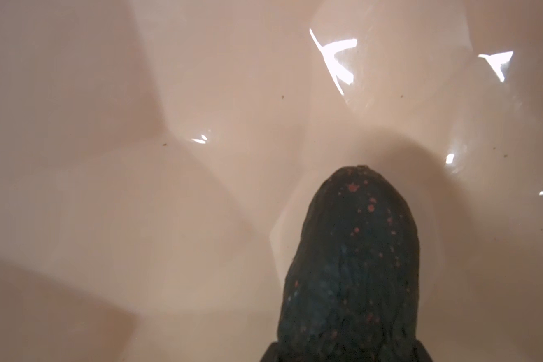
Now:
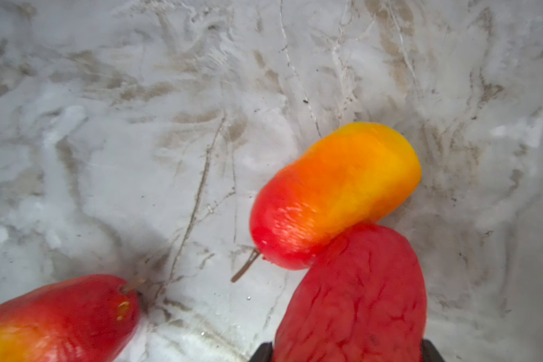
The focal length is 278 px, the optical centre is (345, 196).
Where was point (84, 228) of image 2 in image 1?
out of view
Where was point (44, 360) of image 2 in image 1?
out of view
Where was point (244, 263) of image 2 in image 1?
out of view
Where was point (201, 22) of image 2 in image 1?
out of view
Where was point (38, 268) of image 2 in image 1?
out of view
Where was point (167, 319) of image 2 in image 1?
out of view
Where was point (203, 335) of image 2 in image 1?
out of view
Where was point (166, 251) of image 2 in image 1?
out of view
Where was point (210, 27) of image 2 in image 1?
out of view
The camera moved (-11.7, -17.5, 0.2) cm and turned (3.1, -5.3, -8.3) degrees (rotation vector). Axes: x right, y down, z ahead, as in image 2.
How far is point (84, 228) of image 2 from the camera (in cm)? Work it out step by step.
Match in image 1: out of view, so can't triangulate
Depth ≈ 15.9 cm
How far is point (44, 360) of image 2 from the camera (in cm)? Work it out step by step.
Match in image 1: out of view, so can't triangulate
Depth ≈ 11.4 cm
